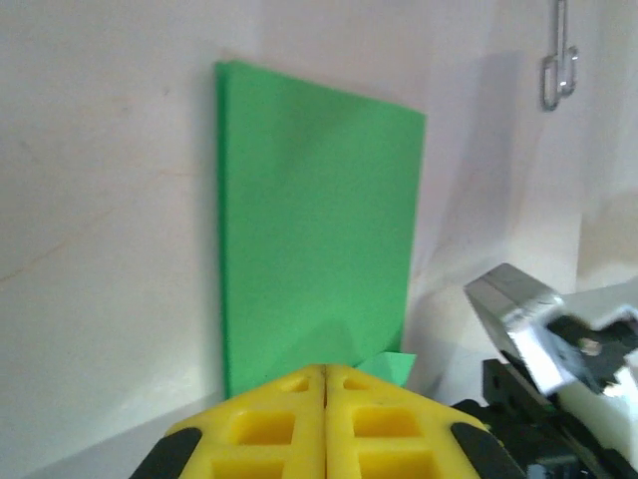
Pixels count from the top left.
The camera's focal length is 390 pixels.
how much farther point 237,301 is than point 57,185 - 1.4in
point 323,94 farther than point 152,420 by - 1.2in
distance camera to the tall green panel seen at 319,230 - 5.3in
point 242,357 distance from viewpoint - 4.5in
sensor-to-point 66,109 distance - 3.0in
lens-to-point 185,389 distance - 4.1in
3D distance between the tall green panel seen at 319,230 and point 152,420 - 2.9in
